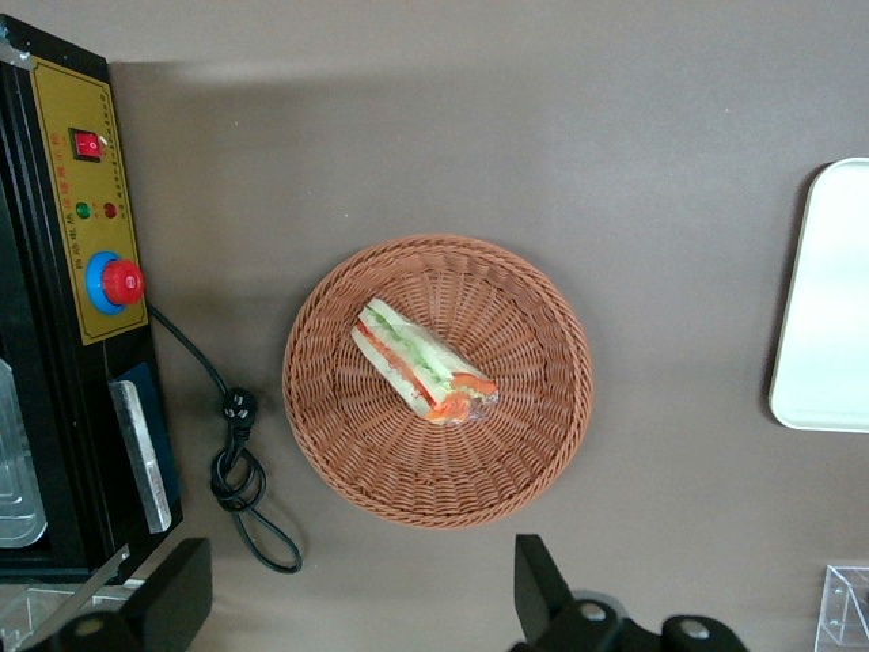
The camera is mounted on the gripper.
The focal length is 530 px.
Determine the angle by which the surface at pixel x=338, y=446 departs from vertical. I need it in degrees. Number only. 33
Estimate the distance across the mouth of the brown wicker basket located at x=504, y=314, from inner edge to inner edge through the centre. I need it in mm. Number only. 270
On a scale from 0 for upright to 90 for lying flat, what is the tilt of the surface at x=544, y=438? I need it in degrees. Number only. 26
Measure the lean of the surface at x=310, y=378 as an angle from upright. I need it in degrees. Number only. 31
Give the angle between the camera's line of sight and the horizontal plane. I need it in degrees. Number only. 78
